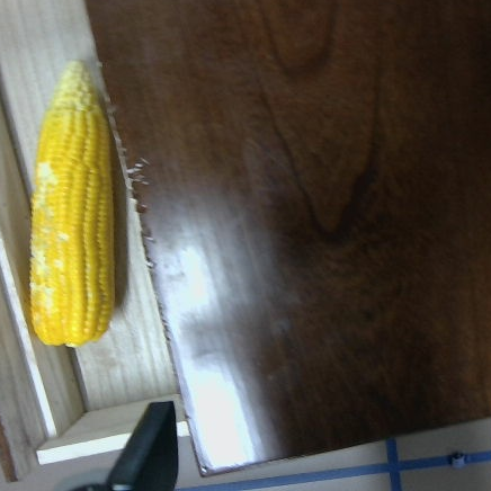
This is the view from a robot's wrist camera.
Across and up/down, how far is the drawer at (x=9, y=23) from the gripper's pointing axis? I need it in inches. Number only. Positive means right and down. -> (-8.5, -6.9)
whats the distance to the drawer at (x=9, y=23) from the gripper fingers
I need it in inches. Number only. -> 14.2
